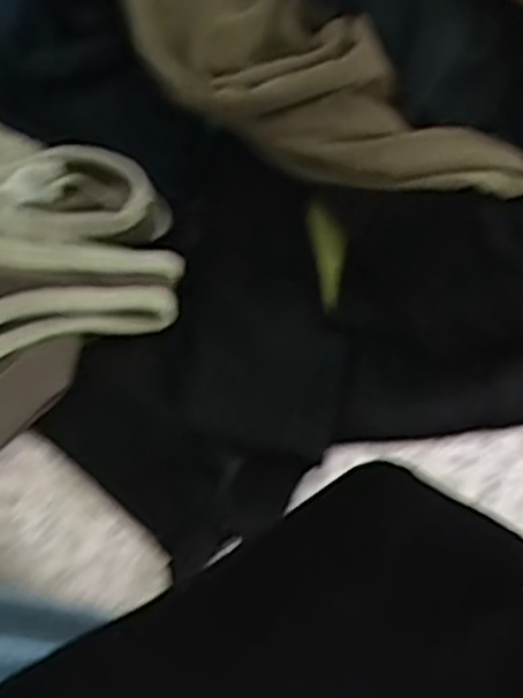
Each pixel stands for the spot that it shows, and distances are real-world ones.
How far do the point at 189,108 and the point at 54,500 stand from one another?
1.018ft

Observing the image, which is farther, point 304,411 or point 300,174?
point 300,174

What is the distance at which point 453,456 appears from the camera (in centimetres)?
55.5

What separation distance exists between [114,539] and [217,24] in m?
0.393

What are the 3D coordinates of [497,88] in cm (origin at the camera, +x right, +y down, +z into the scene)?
(19.3, -21.4, 65.7)

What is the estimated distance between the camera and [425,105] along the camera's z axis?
2.188 ft

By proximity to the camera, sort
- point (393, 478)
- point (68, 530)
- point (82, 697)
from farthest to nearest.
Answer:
1. point (68, 530)
2. point (393, 478)
3. point (82, 697)

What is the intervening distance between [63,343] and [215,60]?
253mm

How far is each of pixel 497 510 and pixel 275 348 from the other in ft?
0.629

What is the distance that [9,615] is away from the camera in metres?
0.497

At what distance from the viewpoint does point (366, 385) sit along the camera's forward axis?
59.3 cm

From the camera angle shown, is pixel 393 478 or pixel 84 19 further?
pixel 84 19

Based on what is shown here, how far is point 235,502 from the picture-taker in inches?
21.04

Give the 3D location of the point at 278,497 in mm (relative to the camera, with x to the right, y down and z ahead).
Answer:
(11, 96, 539)

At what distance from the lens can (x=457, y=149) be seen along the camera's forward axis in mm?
635

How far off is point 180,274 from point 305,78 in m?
0.181

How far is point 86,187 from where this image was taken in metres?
0.667

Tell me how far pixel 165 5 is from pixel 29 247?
0.738 feet

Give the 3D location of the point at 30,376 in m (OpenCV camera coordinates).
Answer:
(-0.162, 0.019, 0.594)

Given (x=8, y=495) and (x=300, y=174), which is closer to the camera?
(x=8, y=495)

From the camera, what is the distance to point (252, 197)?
0.654 m

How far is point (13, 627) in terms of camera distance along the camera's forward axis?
0.489 meters

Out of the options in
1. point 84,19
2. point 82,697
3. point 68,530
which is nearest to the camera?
point 82,697
